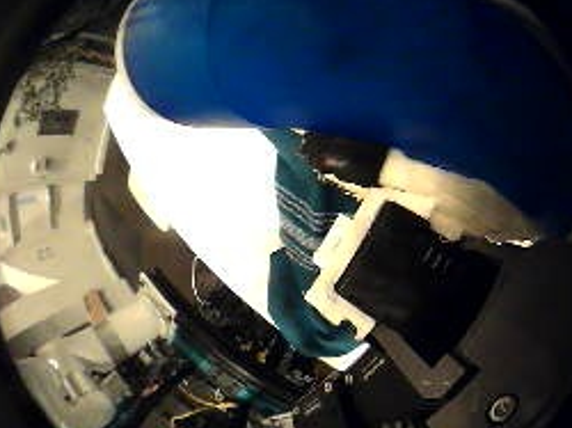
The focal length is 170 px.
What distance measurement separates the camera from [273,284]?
23.4cm

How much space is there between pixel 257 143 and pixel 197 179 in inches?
5.52

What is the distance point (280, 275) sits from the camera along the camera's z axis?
22.9 cm

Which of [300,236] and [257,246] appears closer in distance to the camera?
[300,236]

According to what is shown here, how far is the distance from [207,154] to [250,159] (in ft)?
0.321

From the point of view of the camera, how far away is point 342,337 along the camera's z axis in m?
0.199

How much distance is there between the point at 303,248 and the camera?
0.628ft

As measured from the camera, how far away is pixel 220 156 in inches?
11.61

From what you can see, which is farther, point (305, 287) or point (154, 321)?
point (154, 321)

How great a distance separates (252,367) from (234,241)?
273 mm

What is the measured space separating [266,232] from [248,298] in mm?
139

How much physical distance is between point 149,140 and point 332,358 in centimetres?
66.0

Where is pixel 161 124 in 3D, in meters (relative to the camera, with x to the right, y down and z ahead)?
(-0.314, -0.225, 0.355)

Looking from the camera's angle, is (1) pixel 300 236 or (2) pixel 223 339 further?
(2) pixel 223 339

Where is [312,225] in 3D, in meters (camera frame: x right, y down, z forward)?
(0.027, 0.012, 0.179)

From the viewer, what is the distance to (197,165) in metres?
0.315

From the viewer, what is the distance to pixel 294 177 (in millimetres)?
201

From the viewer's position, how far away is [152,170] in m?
0.373

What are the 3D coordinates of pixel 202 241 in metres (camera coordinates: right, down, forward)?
(-0.165, 0.052, 0.325)

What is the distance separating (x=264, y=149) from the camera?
26.6cm

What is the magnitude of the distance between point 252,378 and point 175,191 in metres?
0.427
